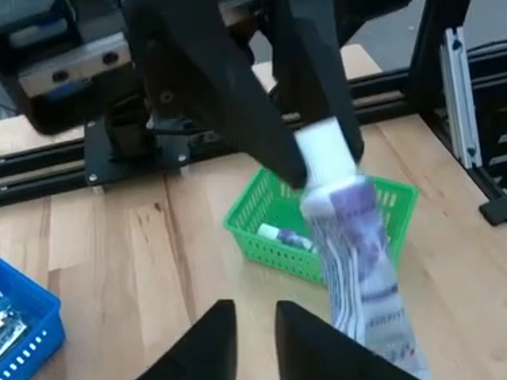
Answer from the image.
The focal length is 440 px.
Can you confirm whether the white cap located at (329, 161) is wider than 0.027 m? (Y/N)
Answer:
N
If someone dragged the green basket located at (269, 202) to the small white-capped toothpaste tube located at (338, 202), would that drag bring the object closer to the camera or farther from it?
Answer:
closer
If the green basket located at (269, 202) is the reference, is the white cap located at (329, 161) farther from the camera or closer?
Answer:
closer
